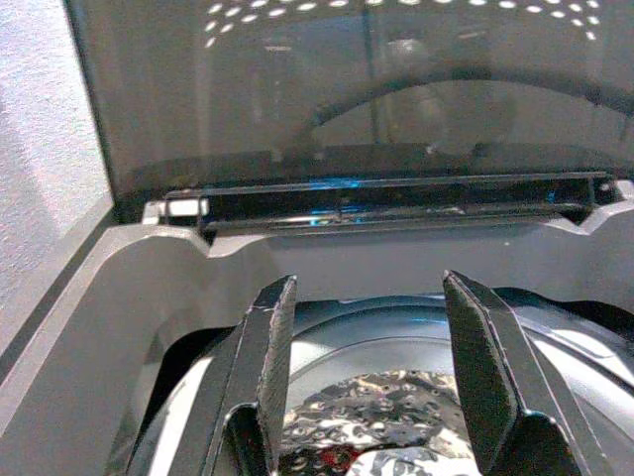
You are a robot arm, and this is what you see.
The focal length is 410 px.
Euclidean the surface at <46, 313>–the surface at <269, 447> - 15.8cm
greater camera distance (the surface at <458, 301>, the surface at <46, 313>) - the surface at <46, 313>
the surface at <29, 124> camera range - 43.2cm
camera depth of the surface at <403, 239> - 30.3cm
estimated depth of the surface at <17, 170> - 42.3cm
